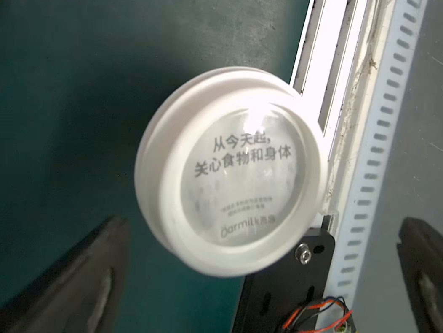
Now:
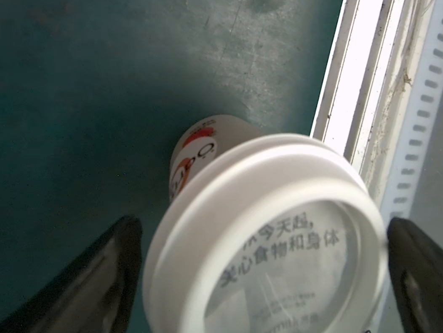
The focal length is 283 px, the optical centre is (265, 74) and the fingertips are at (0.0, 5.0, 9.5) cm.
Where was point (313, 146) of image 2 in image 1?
[271, 77]
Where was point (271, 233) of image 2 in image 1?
[236, 143]
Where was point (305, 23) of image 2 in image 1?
[279, 6]
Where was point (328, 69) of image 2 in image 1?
[300, 49]
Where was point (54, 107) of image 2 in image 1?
[67, 59]
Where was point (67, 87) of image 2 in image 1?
[78, 44]
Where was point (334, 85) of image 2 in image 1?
[306, 65]
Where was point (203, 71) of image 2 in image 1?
[190, 40]
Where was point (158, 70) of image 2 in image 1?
[153, 36]
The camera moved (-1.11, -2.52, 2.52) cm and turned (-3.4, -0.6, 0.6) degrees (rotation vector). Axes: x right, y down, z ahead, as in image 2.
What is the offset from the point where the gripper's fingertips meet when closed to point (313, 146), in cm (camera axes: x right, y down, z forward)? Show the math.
Match in image 1: (271, 77)
Lens distortion: small
Without the rotation = (271, 77) rotated by (3.4, 0.6, -0.6) degrees = (274, 60)
Parallax in y = 60 - 146 = -86 px
Pixels from centre = 60 - 74 = -14 px
Depth = (focal length * move down - pixels from centre * move ahead) / parallax = (283 * (-2.52) - (-14) * 2.52) / (-86) = (-713.16 - (-35.28)) / (-86) = -677.88 / (-86) = 7.9 cm
Right of the camera = (x - centre x) * depth / focal length = (313 - 265) * 7.9 / 283 = 1.3 cm
Down from the camera = (y - centre y) * depth / focal length = (146 - 74) * 7.9 / 283 = 2.0 cm
From the fingertips = (right, down, depth) - fingertips = (1.3, 2.0, 7.9) - (0.0, 5.0, 9.5) = (1.3, -3.0, -1.6) cm
If I closed now, would that point be between the fingertips? no
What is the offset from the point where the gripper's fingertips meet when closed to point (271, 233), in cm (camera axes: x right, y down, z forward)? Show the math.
Match in image 1: (236, 143)
Lens distortion: small
Without the rotation = (236, 143) rotated by (3.4, 0.6, -0.6) degrees = (240, 126)
Parallax in y = 126 - 233 = -107 px
Pixels from centre = 126 - 74 = 52 px
Depth = (focal length * move down - pixels from centre * move ahead) / parallax = (283 * (-2.52) - 52 * 2.52) / (-107) = (-713.16 - 131.04) / (-107) = -844.2 / (-107) = 7.9 cm
Right of the camera ≈ 0.2 cm
Down from the camera ≈ 4.1 cm
From the fingertips = (right, down, depth) - fingertips = (0.2, 4.1, 7.9) - (0.0, 5.0, 9.5) = (0.2, -0.9, -1.6) cm
If I closed now, would that point be between the fingertips? maybe
